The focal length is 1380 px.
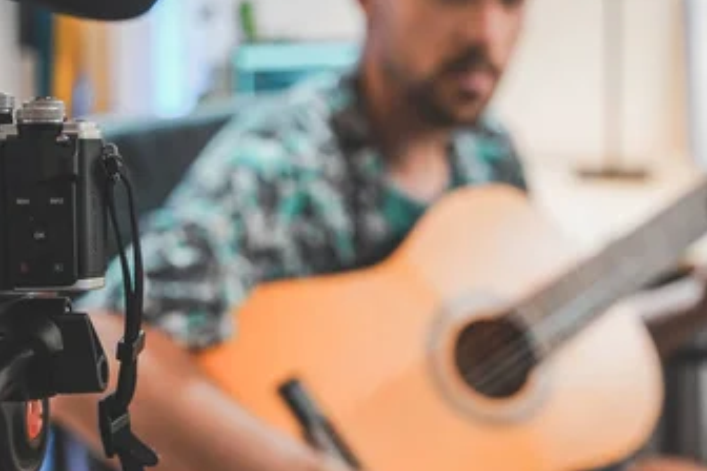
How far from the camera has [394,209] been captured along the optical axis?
1.78m

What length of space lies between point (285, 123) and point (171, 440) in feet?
1.41

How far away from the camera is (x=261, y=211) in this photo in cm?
170

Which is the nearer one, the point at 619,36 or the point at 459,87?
the point at 459,87

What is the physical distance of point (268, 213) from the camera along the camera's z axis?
1.70m

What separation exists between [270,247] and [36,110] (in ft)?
3.11

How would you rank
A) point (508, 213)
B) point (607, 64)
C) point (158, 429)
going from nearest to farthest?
point (158, 429) < point (508, 213) < point (607, 64)

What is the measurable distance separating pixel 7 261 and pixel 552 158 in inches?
91.9

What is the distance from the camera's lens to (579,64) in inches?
124

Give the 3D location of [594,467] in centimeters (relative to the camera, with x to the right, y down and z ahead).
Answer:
(32, 30, 180)

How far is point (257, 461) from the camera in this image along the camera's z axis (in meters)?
1.62

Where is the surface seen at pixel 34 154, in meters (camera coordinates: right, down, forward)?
(-0.17, -0.04, 0.74)

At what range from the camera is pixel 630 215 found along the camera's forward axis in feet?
7.34

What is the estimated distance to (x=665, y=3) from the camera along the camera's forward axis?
3171 millimetres

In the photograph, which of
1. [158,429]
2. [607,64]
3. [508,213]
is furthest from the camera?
[607,64]

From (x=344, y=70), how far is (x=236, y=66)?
58 centimetres

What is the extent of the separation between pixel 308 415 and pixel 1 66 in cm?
151

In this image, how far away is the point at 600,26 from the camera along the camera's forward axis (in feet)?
10.4

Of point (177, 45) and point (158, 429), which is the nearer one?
point (158, 429)

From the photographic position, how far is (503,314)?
71.0 inches

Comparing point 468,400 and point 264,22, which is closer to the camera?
point 468,400

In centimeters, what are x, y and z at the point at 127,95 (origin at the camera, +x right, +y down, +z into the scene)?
(-55, -34, 336)

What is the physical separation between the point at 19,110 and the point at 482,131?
3.91 ft
